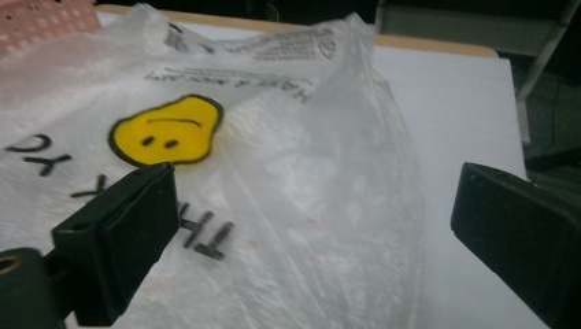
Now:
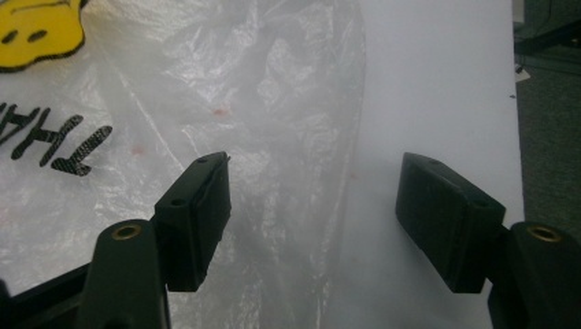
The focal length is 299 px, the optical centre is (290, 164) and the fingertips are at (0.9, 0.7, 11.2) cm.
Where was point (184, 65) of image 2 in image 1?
[283, 180]
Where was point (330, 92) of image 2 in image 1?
[399, 218]
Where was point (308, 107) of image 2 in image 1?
[384, 227]
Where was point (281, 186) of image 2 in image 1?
[367, 285]
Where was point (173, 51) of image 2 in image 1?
[274, 169]
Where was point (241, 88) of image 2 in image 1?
[329, 205]
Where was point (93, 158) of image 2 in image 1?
[223, 246]
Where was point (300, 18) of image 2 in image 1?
[373, 159]
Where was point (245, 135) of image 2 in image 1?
[334, 242]
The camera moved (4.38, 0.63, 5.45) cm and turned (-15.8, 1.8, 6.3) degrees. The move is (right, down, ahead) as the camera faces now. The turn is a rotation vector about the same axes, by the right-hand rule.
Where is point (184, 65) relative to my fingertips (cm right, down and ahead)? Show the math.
In image 1: (283, 180)
Lens distortion: small
With the camera's turn undone = (283, 180) rotated by (15.8, -1.8, -6.3) degrees = (270, 98)
Parallax in x = 270 - 184 = 86 px
Pixels from centre = 270 - 290 = -20 px
Depth = (focal length * move right - pixels from centre * move ahead) / parallax = (299 * 4.38 - (-20) * 5.45) / 86 = (1309.62 - (-109)) / 86 = 1418.62 / 86 = 16.5 cm
Right of the camera = (x - centre x) * depth / focal length = (184 - 290) * 16.5 / 299 = -5.8 cm
Down from the camera = (y - centre y) * depth / focal length = (65 - 164) * 16.5 / 299 = -5.5 cm
Offset = (right, down, depth) - fingertips = (-5.8, -5.5, 16.5) - (0.9, 0.7, 11.2) = (-6.7, -6.2, 5.3) cm
Between the fingers? no
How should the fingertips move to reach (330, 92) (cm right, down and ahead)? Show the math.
In image 1: (399, 218)
Lens distortion: small
With the camera's turn undone = (399, 218) rotated by (15.8, -1.8, -6.3) degrees = (388, 123)
Parallax in x = 388 - 330 = 58 px
Pixels from centre = 388 - 290 = 98 px
Depth = (focal length * move right - pixels from centre * move ahead) / parallax = (299 * 4.38 - 98 * 5.45) / 58 = (1309.62 - 534.1) / 58 = 775.52 / 58 = 13.4 cm
Right of the camera = (x - centre x) * depth / focal length = (330 - 290) * 13.4 / 299 = 1.8 cm
Down from the camera = (y - centre y) * depth / focal length = (92 - 164) * 13.4 / 299 = -3.2 cm
Offset = (right, down, depth) - fingertips = (1.8, -3.2, 13.4) - (0.9, 0.7, 11.2) = (0.9, -3.9, 2.2) cm
Between the fingers? no
